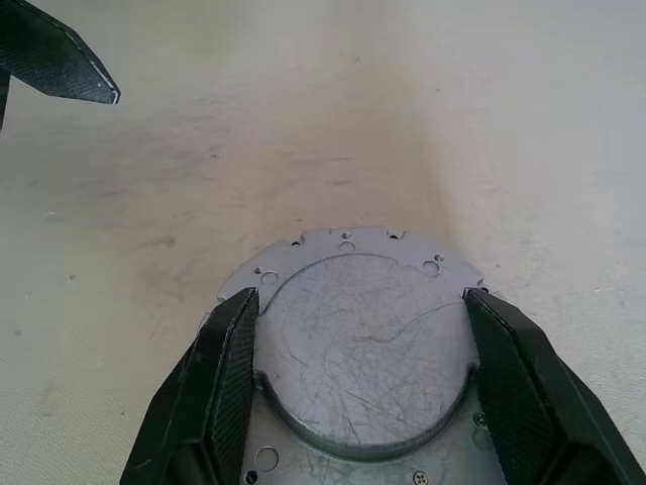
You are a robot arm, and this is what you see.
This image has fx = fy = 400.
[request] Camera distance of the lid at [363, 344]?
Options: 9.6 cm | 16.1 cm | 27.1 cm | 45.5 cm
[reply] 9.6 cm
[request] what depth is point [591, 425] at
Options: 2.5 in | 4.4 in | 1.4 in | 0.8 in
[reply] 2.5 in
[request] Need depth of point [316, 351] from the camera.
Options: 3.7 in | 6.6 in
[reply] 3.7 in
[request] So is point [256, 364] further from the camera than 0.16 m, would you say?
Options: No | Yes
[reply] No
